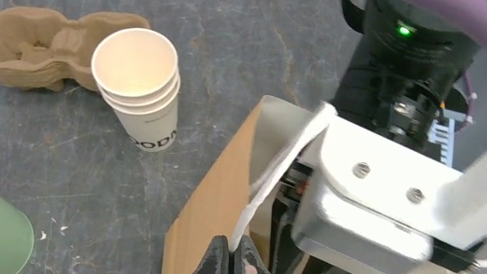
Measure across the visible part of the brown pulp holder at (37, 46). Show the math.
Actual span: about 9.5 cm
Opposite edges: (60, 90), (65, 17)
Apparent span = sqrt((65 - 60)^2 + (90 - 17)^2) = 73 px
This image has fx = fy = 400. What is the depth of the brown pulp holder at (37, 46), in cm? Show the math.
Depth = focal length * actual span / apparent span = 400 * 9.5 / 73 = 52.1 cm
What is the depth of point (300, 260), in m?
0.241
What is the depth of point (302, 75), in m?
0.602
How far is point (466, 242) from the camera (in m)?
0.125
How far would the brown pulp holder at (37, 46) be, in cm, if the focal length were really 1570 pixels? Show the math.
Depth = focal length * actual span / apparent span = 1570 * 9.5 / 73 = 204.3 cm
